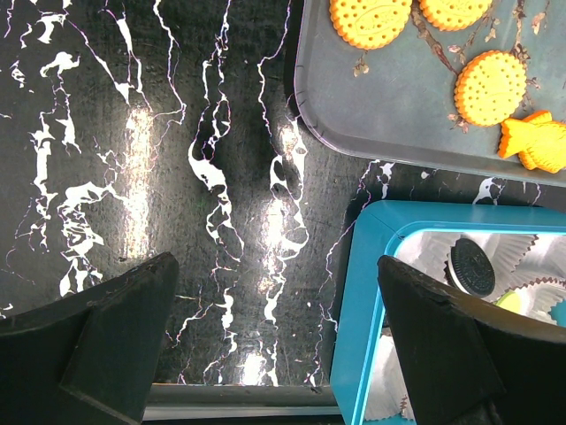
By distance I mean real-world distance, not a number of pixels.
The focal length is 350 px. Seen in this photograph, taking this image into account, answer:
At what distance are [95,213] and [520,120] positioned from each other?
29.8 centimetres

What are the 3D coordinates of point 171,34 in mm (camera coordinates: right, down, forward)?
(-67, -106, 201)

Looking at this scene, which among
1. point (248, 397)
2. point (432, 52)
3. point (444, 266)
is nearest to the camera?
point (432, 52)

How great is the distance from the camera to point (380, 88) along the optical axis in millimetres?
226

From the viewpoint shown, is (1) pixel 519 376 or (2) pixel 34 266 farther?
(2) pixel 34 266

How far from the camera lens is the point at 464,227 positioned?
211mm

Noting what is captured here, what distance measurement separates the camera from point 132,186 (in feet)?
0.733

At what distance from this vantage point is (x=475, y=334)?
0.252 ft

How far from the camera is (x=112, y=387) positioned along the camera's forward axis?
0.298 ft

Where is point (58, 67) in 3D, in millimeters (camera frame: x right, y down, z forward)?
(-130, -85, 197)

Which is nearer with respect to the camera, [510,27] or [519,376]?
[519,376]

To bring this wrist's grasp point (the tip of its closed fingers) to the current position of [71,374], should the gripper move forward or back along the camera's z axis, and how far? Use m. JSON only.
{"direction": "back", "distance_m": 0.077}

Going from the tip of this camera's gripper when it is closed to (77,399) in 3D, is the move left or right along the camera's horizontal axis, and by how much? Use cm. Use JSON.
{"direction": "left", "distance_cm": 4.4}

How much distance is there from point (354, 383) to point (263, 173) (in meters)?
0.164

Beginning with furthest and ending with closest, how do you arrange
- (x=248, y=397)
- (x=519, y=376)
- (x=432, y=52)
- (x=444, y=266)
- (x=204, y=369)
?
(x=248, y=397)
(x=204, y=369)
(x=444, y=266)
(x=432, y=52)
(x=519, y=376)

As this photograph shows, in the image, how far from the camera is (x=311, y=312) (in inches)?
10.87

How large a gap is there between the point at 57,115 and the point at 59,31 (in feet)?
0.152

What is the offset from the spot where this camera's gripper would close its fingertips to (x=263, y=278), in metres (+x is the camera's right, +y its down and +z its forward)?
(-0.013, 0.028, 0.111)

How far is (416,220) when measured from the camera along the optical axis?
0.212 meters

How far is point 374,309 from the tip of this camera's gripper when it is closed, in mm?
103

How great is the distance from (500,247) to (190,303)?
0.798 feet

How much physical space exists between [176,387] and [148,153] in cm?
18.9

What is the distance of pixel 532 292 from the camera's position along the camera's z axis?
0.958 ft

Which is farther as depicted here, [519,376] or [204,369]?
[204,369]

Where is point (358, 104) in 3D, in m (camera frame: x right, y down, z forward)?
(0.049, -0.073, 0.228)

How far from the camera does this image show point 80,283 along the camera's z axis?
0.237 meters

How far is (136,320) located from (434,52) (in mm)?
233
